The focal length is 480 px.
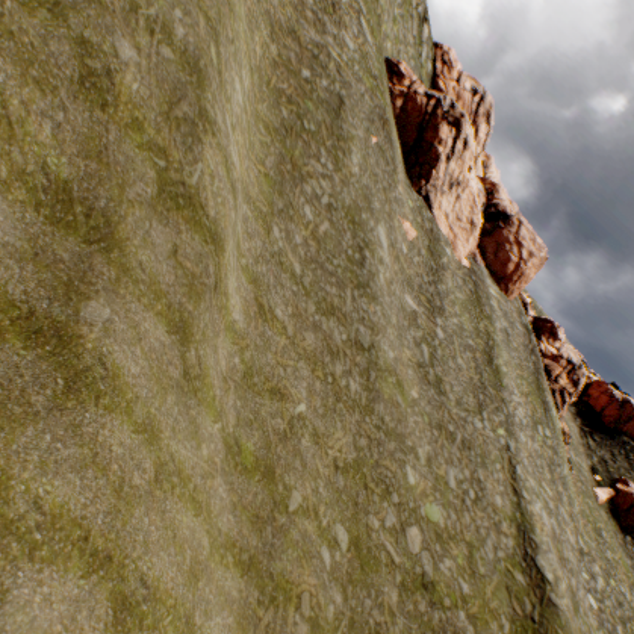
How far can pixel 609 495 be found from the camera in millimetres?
54084

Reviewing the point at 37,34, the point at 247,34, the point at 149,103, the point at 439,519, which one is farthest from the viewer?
the point at 439,519

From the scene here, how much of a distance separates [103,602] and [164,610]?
1.84 m

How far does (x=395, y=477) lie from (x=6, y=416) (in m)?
20.0

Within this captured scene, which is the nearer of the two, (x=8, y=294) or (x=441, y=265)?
(x=8, y=294)

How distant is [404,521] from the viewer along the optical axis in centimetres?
2388

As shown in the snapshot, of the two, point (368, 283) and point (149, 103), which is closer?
point (149, 103)

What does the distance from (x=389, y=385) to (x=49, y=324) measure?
2037 centimetres

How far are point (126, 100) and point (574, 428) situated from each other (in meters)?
60.1

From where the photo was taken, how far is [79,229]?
37.6ft

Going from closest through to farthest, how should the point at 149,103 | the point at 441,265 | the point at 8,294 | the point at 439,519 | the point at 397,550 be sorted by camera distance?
the point at 8,294 → the point at 149,103 → the point at 397,550 → the point at 439,519 → the point at 441,265

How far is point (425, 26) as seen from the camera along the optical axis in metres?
60.2

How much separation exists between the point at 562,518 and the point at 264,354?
1297 inches

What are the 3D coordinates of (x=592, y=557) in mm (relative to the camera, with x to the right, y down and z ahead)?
(23833, 21269, 43377)

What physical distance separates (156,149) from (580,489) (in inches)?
2008

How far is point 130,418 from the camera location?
1080cm

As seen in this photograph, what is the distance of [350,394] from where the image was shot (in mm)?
24106

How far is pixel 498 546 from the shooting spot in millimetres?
29560

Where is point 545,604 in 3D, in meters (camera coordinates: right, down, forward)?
(13.74, 17.56, 29.40)

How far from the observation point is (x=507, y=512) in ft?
105

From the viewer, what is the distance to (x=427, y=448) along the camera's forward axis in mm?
28365

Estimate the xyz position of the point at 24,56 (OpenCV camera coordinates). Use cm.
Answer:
(-664, -583, 1097)

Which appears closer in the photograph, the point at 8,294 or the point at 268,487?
the point at 8,294
